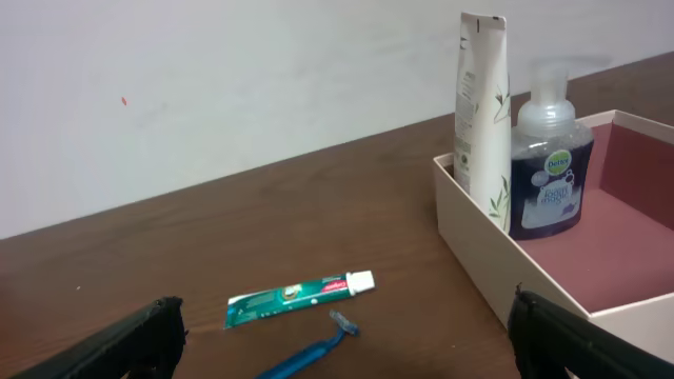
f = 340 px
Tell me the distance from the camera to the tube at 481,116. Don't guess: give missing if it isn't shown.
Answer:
Approx. 24.2 centimetres
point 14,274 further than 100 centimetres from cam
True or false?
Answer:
False
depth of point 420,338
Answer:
Approx. 27.0 centimetres
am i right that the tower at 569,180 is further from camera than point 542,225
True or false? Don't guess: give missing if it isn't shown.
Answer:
missing
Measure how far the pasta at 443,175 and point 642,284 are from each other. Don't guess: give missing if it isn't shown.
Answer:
missing
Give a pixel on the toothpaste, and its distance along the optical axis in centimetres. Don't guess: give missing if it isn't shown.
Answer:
300,295, 31.7 centimetres
